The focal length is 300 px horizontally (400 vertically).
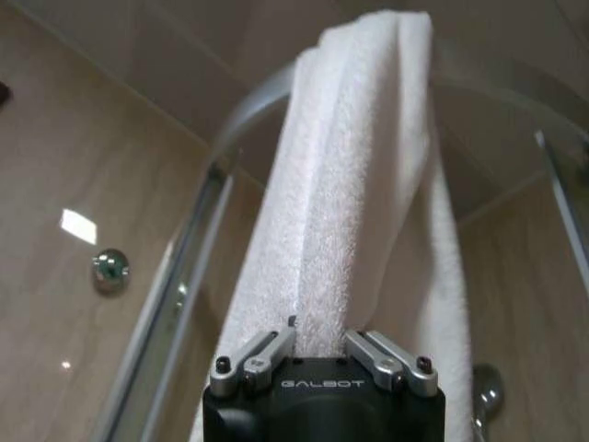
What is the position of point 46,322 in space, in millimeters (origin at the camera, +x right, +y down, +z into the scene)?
(-601, 176, 713)

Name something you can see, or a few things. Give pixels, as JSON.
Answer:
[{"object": "white towel", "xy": [349, 184]}]

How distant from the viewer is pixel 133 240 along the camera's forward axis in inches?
34.57

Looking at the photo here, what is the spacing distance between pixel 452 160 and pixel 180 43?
0.872 metres

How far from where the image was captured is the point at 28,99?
2.814 feet

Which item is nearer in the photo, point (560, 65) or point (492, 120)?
point (560, 65)

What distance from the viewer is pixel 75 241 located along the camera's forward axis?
80.1cm

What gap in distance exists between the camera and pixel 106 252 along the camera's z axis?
32.04 inches

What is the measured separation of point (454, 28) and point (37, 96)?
44.85 inches

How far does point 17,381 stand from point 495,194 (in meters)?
1.333

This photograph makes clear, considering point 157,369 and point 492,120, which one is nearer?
point 157,369

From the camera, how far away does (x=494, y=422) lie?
75.2 cm

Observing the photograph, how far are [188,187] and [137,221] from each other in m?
0.185

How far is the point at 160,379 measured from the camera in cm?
41.1

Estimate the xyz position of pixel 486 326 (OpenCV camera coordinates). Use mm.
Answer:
(545, 221, 866)

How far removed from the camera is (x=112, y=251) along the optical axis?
2.670ft

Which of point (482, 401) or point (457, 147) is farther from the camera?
point (457, 147)

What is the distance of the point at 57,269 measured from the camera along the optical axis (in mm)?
759
